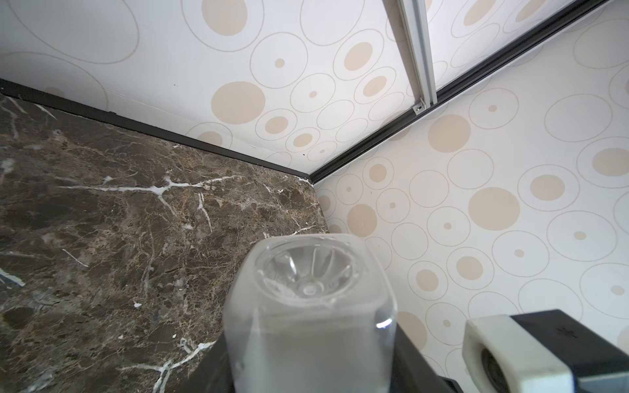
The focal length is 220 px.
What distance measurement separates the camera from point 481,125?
591mm

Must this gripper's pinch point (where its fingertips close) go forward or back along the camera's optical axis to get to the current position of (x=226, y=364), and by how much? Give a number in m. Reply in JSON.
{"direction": "back", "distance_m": 0.026}

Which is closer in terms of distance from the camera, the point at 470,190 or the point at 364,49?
the point at 364,49

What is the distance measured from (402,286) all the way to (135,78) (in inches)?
29.96

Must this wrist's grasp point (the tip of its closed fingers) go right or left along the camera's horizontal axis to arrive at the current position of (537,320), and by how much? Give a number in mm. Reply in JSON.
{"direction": "right", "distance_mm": 104}

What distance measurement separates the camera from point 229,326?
7.6cm

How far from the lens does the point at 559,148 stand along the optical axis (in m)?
0.512

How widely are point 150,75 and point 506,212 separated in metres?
0.794

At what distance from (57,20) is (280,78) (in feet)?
0.930

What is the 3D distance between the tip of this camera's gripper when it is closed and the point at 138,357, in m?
0.263

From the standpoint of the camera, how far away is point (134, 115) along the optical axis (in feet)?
1.190

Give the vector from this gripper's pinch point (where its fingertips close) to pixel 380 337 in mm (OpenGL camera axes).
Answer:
(24, 7, 21)

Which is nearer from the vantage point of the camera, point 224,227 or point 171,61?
point 171,61

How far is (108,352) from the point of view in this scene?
0.729 feet

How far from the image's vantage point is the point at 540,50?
540 millimetres

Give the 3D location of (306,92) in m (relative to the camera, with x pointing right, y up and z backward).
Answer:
(-0.012, 0.208, -0.470)

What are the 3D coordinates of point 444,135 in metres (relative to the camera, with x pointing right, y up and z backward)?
(0.382, 0.166, -0.635)

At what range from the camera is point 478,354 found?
115 millimetres

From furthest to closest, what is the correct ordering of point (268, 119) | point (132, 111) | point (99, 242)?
1. point (268, 119)
2. point (132, 111)
3. point (99, 242)

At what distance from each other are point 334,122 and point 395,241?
387 mm

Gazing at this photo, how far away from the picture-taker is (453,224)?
0.609 metres

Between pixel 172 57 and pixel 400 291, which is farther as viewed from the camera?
pixel 400 291

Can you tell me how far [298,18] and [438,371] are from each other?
2.757 feet

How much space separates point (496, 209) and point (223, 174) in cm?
66.9

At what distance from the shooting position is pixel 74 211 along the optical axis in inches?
9.69

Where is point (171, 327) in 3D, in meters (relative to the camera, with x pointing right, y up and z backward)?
(-0.175, -0.152, -0.273)

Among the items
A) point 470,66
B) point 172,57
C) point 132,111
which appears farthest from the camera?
point 470,66
